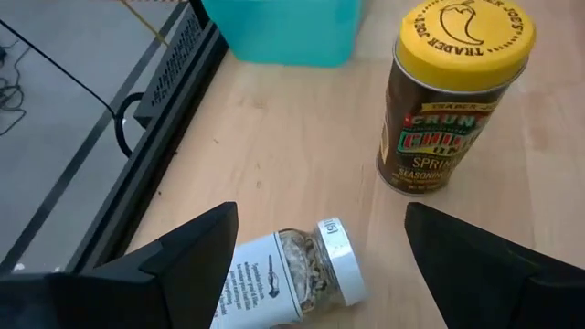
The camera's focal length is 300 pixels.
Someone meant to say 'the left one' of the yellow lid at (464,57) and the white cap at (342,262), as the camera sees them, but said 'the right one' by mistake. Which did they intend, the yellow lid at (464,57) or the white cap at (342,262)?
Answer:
the white cap
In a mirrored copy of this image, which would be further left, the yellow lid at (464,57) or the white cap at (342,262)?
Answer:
the yellow lid
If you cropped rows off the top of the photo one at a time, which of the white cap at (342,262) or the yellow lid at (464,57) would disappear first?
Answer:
the yellow lid
